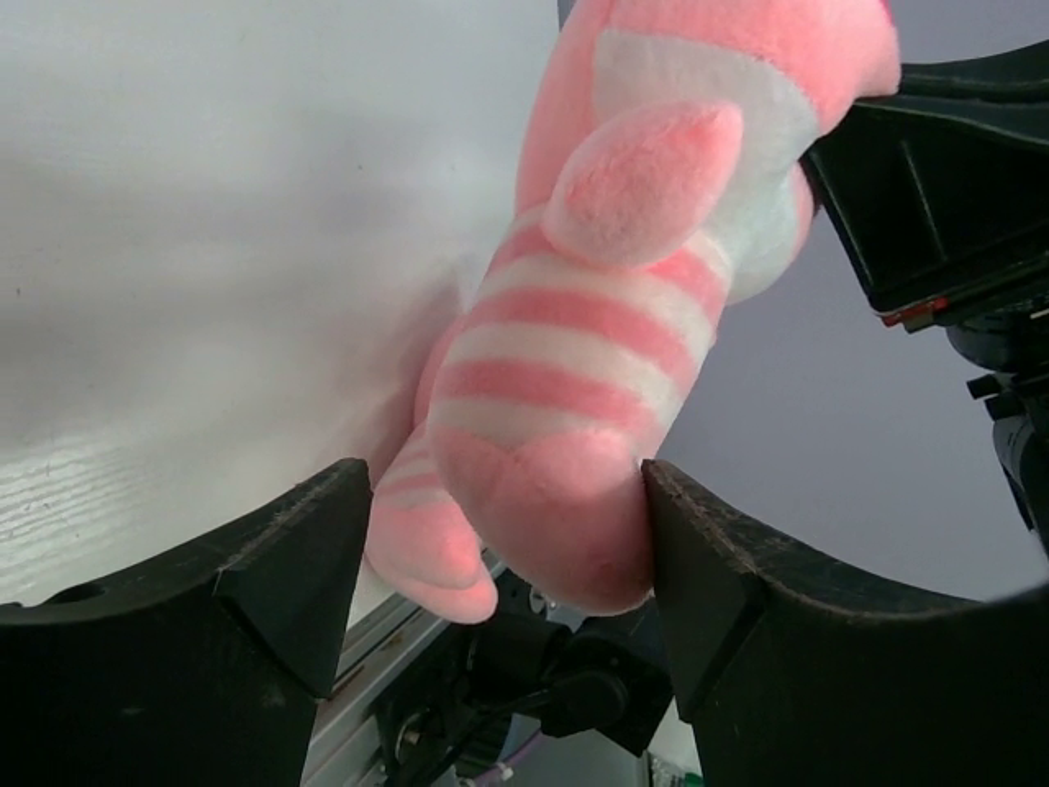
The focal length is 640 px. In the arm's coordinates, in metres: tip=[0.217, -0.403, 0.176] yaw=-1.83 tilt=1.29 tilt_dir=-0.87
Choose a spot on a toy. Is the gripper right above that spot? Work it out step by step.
Toy: at (574, 377)
Where the gripper would land: (92, 454)
Gap right in the image ≈ -0.010 m (measured in the arm's xy plane; from this camera angle, the point appears right of the landing spot)
Gap up in the image ≈ 0.020 m
Image right, in the arm's axes = (cos(yaw), sin(yaw)) = (cos(-1.83), sin(-1.83)) = (-0.256, -0.967)
Image up, in the arm's axes = (-sin(yaw), cos(yaw)) = (0.967, -0.256)
Move = gap right × image right + gap up × image up = -0.010 × (-0.256, -0.967) + 0.020 × (0.967, -0.256) = (0.022, 0.005) m
Goal = tip + move = (0.217, -0.403) + (0.022, 0.005) = (0.239, -0.398) m
Distance to move = √(0.022² + 0.005²) = 0.023 m
Lined up (within 0.02 m)? 0.023 ≥ 0.02, so no
